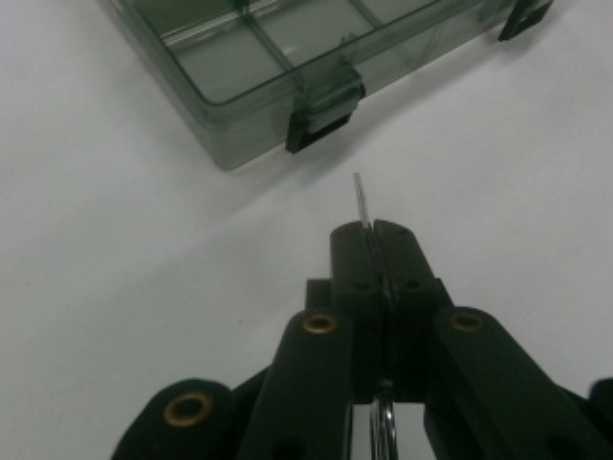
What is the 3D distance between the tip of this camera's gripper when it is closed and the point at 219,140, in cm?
5.5

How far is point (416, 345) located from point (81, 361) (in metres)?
0.102

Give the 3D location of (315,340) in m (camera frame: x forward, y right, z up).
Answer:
(0.067, 0.001, -0.018)

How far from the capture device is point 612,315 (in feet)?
0.501

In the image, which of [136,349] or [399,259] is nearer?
[399,259]

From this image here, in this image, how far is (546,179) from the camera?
170 millimetres

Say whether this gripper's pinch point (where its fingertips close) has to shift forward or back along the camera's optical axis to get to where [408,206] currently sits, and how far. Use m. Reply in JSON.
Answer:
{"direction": "forward", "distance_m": 0.045}

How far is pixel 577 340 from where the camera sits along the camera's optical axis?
148 millimetres

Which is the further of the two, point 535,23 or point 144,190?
point 535,23

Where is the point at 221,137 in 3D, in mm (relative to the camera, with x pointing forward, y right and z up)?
(124, -25, 27)

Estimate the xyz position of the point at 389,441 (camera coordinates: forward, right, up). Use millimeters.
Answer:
(84, 17, -43)

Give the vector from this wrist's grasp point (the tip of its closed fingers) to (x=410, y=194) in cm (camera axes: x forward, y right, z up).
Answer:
(4.6, 2.5, 2.1)

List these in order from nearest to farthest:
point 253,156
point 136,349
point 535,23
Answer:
point 136,349
point 253,156
point 535,23

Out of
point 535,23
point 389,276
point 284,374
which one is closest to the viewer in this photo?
point 284,374

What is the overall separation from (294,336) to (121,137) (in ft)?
0.385

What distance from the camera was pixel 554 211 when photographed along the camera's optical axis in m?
0.165

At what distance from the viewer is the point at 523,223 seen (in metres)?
0.161

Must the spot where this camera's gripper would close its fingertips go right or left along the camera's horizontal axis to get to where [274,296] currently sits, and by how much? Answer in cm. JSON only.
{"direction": "left", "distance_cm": 2.6}

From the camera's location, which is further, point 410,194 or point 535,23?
point 535,23

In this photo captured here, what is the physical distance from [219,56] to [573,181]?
0.157 meters

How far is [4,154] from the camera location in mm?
145

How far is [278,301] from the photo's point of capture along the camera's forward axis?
0.139m

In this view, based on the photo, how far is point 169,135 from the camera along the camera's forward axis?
0.155m

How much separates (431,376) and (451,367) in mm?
11

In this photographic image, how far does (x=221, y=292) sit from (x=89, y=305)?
0.131 ft

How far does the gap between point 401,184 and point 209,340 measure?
0.293 feet

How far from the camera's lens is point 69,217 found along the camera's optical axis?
0.140m
